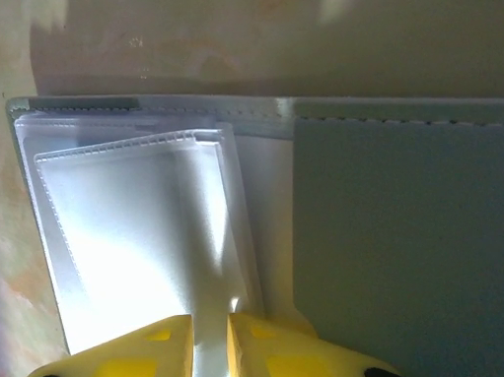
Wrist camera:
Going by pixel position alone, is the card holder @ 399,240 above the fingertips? Yes.
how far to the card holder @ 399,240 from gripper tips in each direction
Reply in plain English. 3.0 cm right, 3.7 cm up and 1.6 cm back in the gripper frame.
